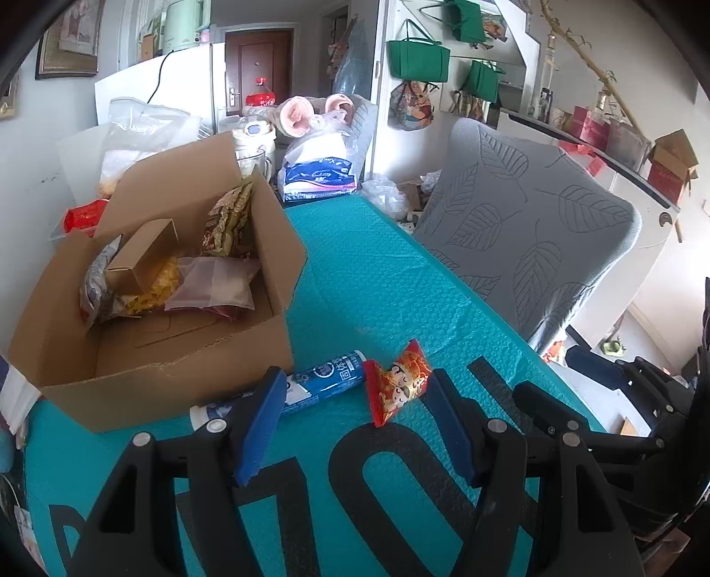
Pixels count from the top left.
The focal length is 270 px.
1. what depth is the blue tissue pack at (320, 175) at
Measure in centimetres.
47.2 cm
2. Please determine whether the red snack packet at (397, 382) is closer to the camera than the open cardboard box at (187, 369). True or false?
false
3. When you look at this picture and think about how far things are from the camera, which would you say is nearer, the spot at (136, 198) or the small brown carton at (142, 258)?
the small brown carton at (142, 258)
4. How far from the camera would you say the blue tube pack at (320, 382) is, in centimetres?
19.6 cm
